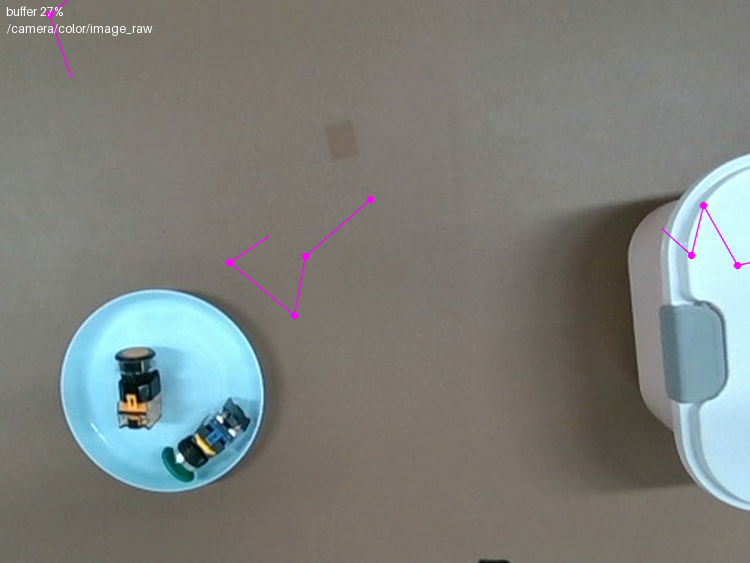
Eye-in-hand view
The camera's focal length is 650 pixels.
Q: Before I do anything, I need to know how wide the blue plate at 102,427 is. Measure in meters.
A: 0.188
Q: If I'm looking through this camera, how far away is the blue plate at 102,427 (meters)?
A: 0.603
